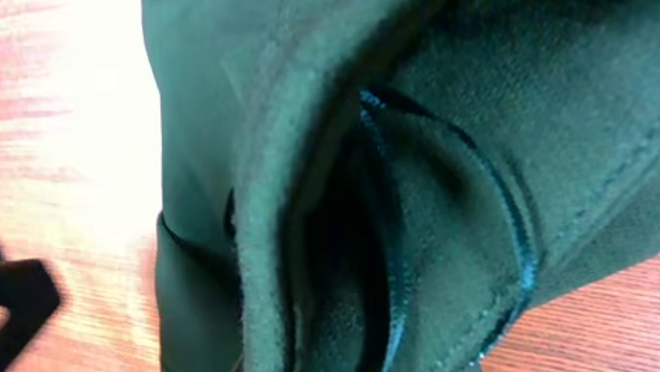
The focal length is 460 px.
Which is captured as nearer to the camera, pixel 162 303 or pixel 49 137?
pixel 162 303

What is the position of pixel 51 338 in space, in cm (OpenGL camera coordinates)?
(-18.5, -10.1, -28.3)

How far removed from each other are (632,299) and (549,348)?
3.7 cm

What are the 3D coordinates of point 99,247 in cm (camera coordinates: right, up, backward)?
(-14.2, -3.7, -26.8)

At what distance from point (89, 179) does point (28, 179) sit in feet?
0.173

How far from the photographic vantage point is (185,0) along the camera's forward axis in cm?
24.1

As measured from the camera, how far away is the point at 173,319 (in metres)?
0.248

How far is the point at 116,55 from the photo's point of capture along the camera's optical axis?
0.852 feet

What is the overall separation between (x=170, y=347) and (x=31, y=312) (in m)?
0.154

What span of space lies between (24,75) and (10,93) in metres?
0.017

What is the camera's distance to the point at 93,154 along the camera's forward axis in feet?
0.876

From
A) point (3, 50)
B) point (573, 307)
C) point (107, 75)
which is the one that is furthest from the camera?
point (3, 50)

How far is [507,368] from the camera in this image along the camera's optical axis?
0.662ft

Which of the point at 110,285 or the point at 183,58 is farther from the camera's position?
the point at 110,285

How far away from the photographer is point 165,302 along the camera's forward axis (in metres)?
0.250

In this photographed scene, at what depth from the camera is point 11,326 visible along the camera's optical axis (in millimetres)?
106

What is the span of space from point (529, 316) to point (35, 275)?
0.186 m

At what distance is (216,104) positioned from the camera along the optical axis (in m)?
0.239

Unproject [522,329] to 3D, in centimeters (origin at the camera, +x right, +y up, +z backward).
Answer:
(8.2, -6.1, -19.9)

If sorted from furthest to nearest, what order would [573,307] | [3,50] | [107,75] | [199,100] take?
1. [3,50]
2. [107,75]
3. [199,100]
4. [573,307]

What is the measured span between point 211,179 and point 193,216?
23mm

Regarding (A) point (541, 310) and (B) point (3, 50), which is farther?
(B) point (3, 50)

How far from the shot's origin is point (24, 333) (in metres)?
0.108
